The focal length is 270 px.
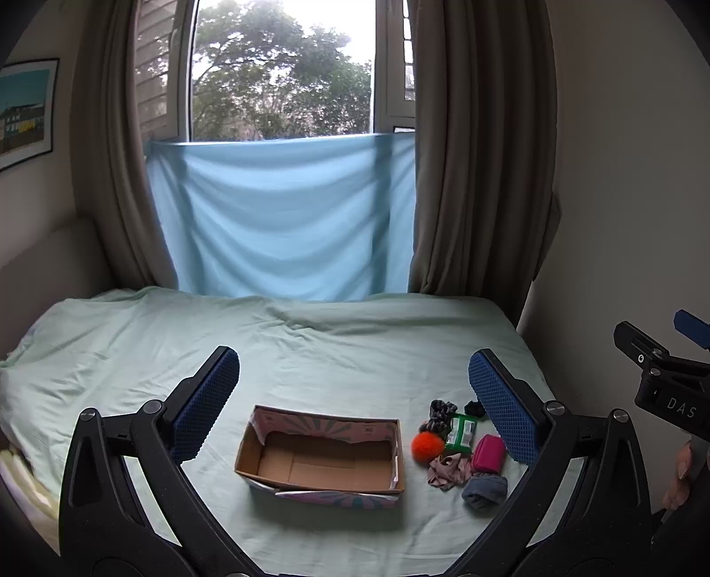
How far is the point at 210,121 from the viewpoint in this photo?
945mm

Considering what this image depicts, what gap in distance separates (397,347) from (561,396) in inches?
26.15

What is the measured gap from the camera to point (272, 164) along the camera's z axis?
1017 mm

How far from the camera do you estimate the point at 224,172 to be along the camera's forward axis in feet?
3.35

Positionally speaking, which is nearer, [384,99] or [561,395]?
[561,395]

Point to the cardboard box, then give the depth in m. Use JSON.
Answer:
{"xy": [320, 453], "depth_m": 0.509}

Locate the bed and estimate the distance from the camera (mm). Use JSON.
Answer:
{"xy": [133, 337], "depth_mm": 772}

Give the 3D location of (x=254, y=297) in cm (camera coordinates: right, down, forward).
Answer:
(-39.9, 9.7, 102.9)

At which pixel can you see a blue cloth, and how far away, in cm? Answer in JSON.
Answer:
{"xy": [284, 218], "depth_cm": 112.3}

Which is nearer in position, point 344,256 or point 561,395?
point 561,395

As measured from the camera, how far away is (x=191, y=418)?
0.240 feet

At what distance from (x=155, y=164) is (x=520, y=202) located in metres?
1.60

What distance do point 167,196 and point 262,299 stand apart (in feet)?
2.35

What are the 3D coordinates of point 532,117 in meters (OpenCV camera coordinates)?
(0.645, -0.563, 0.716)

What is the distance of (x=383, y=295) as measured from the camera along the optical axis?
3.385ft

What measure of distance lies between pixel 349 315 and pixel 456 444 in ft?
1.77

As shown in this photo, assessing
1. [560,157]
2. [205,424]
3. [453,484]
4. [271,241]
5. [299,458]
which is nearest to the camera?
[205,424]

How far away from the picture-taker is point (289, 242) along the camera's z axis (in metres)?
1.17

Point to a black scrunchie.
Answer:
(475, 409)

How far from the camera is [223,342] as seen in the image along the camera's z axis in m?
0.82

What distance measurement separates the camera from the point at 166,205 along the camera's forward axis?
106.9 cm
